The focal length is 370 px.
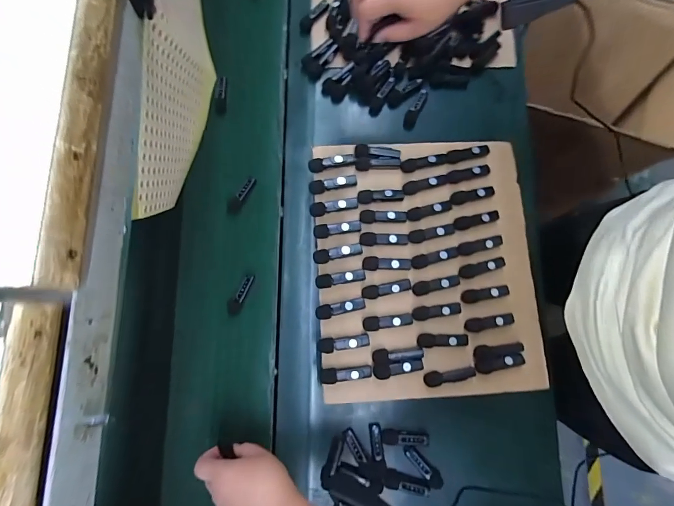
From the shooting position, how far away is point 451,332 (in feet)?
1.589

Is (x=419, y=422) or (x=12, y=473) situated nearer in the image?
(x=12, y=473)

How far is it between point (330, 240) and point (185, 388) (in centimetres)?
30.2

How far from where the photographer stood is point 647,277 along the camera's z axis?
326mm

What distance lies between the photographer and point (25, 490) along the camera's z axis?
0.342 ft

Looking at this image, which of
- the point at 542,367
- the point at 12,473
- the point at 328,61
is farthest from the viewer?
the point at 328,61

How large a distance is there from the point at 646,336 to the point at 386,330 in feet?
0.852

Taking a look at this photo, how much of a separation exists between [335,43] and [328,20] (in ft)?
0.152

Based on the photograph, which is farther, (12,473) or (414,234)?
(414,234)

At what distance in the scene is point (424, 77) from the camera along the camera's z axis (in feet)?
1.995

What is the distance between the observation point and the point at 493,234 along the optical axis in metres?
0.509

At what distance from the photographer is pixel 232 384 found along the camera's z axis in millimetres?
527

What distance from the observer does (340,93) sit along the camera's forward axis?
24.25 inches

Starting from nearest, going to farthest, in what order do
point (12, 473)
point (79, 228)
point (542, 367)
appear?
point (12, 473) → point (79, 228) → point (542, 367)

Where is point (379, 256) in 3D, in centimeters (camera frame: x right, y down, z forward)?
(5.8, 0.5, 49.3)

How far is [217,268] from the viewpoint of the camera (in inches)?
22.58

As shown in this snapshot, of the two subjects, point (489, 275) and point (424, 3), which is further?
point (489, 275)

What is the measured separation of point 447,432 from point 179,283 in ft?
1.559

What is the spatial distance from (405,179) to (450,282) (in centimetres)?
15.6

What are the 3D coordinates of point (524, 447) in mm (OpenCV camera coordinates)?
(288, 299, 561)

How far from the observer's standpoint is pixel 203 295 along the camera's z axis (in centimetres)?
55.8

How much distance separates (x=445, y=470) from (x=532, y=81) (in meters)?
0.674

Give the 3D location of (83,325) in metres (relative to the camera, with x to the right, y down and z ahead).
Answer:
(-0.092, 0.026, 0.133)
